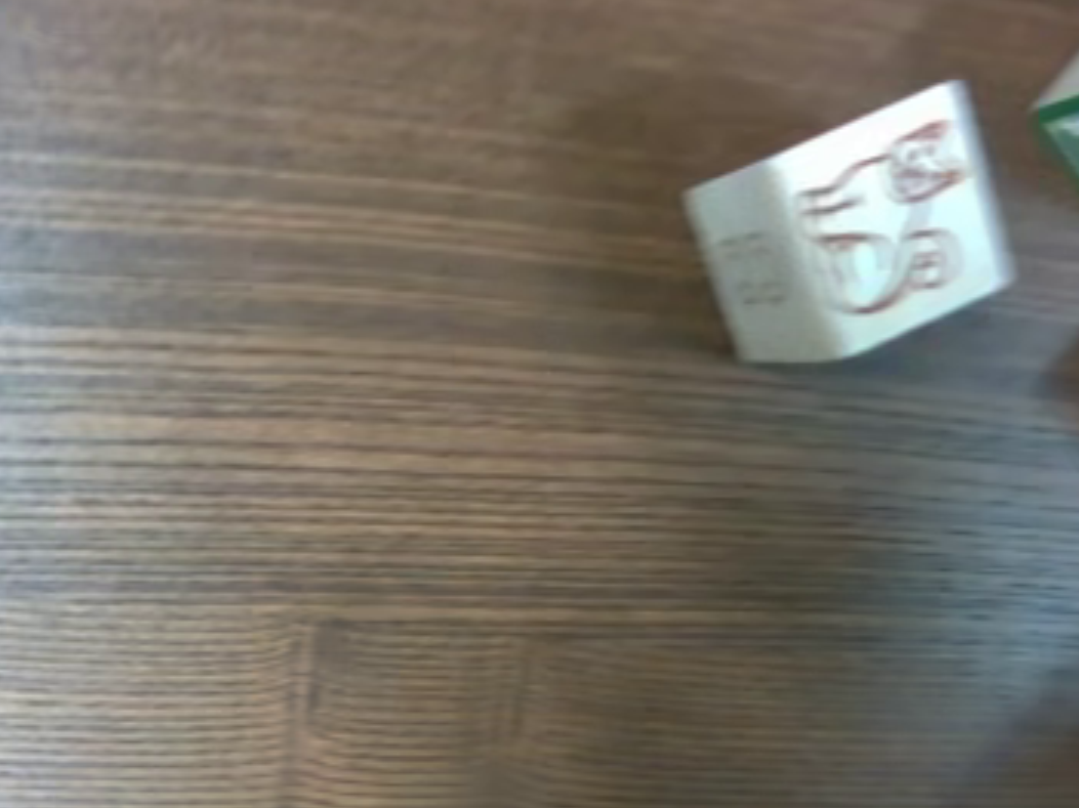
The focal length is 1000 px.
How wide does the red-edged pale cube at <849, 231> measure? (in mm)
29 mm

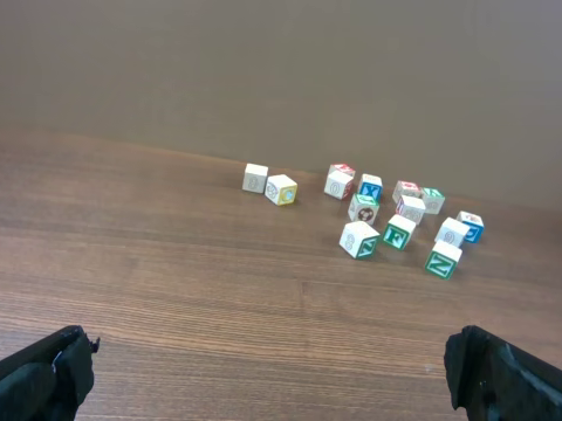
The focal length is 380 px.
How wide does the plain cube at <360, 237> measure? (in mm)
41 mm

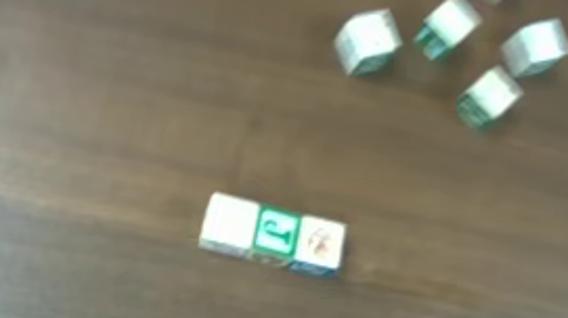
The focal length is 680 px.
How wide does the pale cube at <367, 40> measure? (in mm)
44 mm

